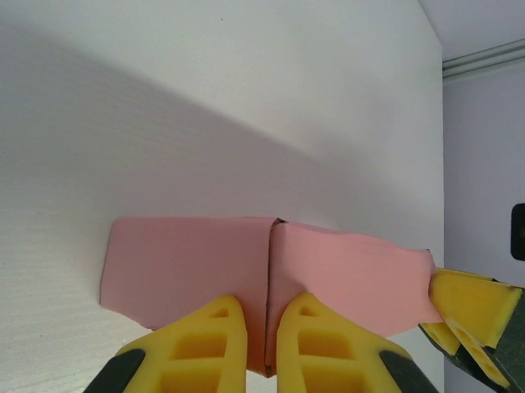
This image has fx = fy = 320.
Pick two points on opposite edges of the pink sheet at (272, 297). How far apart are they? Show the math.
Physical size ≈ 15.9 cm
Edge pixels: (105, 266), (416, 324)
Size in the image = sqrt((416 - 105)^2 + (324 - 266)^2) = 316 px
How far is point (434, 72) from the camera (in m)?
0.59
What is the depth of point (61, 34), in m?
0.14
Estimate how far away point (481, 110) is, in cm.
69.6
